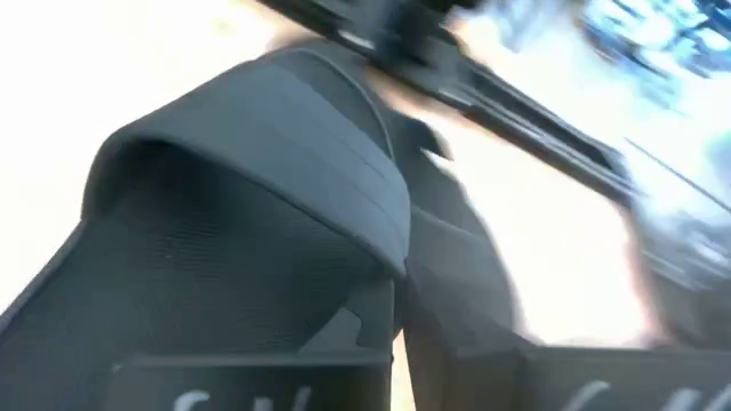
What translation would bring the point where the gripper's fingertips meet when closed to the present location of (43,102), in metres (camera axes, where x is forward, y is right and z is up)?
(0.082, -0.177, 0.073)

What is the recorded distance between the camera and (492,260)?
0.292 metres

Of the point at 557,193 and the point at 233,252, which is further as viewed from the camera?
the point at 557,193

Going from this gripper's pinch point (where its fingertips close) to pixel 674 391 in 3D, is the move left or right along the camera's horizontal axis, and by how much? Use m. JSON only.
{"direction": "right", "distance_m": 0.021}

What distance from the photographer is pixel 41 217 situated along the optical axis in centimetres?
17.0

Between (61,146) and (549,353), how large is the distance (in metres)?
0.233

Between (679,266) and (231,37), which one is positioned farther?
(679,266)

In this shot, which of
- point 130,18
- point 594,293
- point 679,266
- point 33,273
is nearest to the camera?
point 33,273

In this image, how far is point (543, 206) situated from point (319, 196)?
1.173 feet

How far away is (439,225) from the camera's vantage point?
278 mm

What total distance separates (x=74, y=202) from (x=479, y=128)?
35.0cm

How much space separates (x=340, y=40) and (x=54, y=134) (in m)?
0.219

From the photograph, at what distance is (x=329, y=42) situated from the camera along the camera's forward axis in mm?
321

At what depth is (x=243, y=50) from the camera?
274 millimetres

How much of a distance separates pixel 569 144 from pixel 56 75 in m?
0.493

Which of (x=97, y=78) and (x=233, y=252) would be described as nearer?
(x=233, y=252)

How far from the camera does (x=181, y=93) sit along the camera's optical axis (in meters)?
0.234

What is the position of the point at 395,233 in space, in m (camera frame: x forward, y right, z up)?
(0.112, 0.010, -0.008)

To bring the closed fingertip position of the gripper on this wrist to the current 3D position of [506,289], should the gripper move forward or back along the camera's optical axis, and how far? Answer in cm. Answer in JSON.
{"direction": "forward", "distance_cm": 17.4}

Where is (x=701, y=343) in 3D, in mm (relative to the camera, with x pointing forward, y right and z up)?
(399, 368, -147)

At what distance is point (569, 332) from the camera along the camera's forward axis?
0.328 metres

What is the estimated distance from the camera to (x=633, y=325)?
38.8 centimetres

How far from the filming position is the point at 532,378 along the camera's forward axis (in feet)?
0.128

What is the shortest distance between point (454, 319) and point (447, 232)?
215 mm

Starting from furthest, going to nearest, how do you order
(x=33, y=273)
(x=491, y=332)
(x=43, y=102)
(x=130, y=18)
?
(x=130, y=18) > (x=43, y=102) > (x=33, y=273) > (x=491, y=332)

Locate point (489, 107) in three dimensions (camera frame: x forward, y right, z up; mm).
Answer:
(396, 136, 107)

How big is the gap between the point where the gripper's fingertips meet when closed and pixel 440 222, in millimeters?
181
